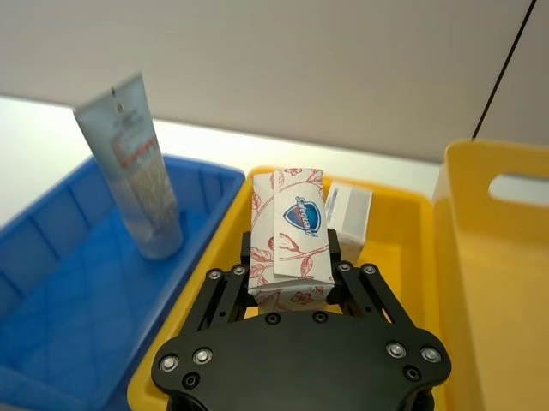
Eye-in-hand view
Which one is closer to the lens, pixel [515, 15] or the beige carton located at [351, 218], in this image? The beige carton located at [351, 218], I think.
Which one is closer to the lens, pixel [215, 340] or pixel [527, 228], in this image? Pixel [215, 340], I think.
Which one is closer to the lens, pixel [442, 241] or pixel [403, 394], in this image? Pixel [403, 394], I think.
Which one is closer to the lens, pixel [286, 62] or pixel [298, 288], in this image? Pixel [298, 288], I think.
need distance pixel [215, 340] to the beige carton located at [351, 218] That's roughly 0.163 meters.
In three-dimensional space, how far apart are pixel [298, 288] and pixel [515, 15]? The distance is about 0.389 meters.
